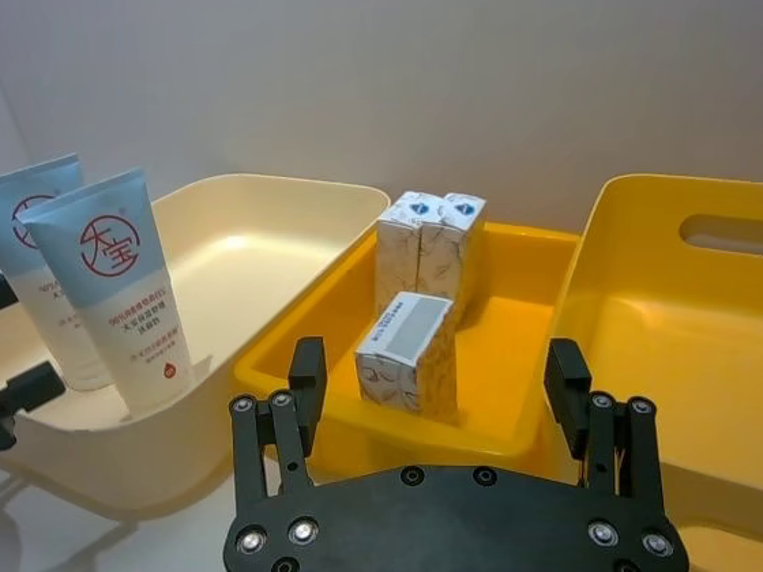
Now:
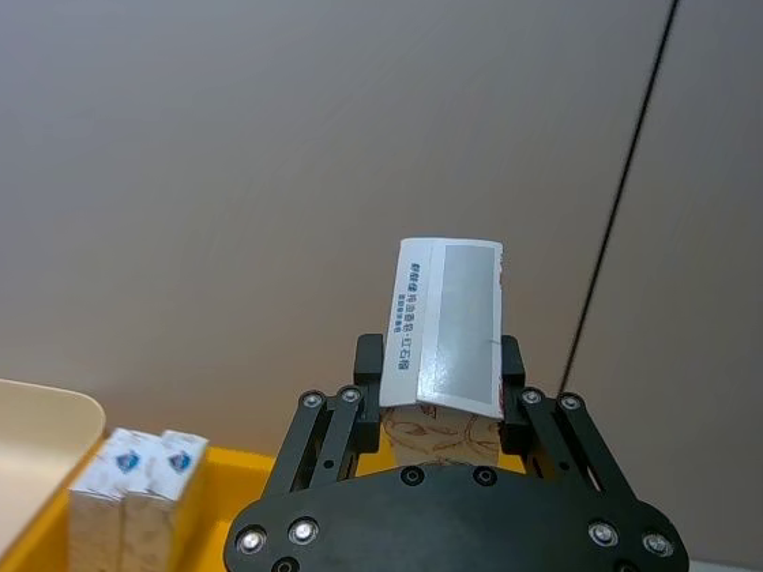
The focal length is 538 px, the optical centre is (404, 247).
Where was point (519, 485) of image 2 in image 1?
on the gripper
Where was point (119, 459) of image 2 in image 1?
[412, 206]
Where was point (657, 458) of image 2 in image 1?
out of view
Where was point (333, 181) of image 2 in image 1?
out of view
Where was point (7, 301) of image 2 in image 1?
[312, 102]
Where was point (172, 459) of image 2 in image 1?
[457, 207]
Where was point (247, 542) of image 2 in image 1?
on the gripper
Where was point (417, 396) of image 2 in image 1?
out of view
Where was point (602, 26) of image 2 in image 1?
out of view
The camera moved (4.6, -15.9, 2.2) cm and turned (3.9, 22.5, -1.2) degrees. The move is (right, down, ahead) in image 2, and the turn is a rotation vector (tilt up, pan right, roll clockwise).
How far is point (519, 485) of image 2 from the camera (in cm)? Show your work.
In image 1: it moves with the camera, so can't triangulate
Depth ≈ 11.8 cm
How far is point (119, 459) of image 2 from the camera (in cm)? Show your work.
In image 1: (412, 206)
Lens distortion: small
Without the rotation = (412, 206) rotated by (-3.9, -22.5, 1.2) degrees = (191, 239)
Parallax in y = 239 - 459 = -220 px
Pixels from centre = 239 - 247 = -8 px
Depth = (focal length × move down - pixels from centre × move ahead) / parallax = (538 × (-15.9) - (-8) × 2.2) / (-220) = (-8554.2 - (-17.6)) / (-220) = -8536.6 / (-220) = 38.8 cm
